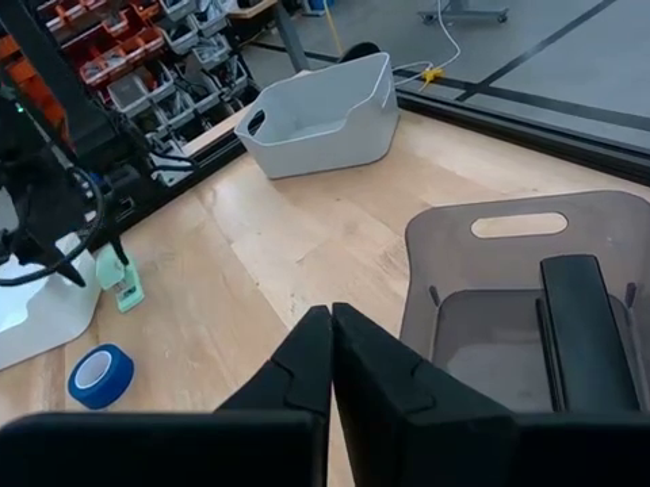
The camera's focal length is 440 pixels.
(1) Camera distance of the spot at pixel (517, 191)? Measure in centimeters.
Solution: The spot at pixel (517, 191) has a depth from the camera of 41.8 cm.
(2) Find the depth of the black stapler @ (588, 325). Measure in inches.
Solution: The black stapler @ (588, 325) is at a depth of 9.5 in.
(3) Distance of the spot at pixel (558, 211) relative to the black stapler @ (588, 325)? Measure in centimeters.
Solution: As the crow flies, the black stapler @ (588, 325) to the spot at pixel (558, 211) is 7.7 cm.
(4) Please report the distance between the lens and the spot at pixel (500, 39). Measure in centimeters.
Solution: The camera is separated from the spot at pixel (500, 39) by 255.8 cm.
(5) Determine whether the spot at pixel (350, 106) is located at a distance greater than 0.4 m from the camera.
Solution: Yes
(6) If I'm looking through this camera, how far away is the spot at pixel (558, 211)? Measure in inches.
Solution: The spot at pixel (558, 211) sits 11.3 in from the camera.
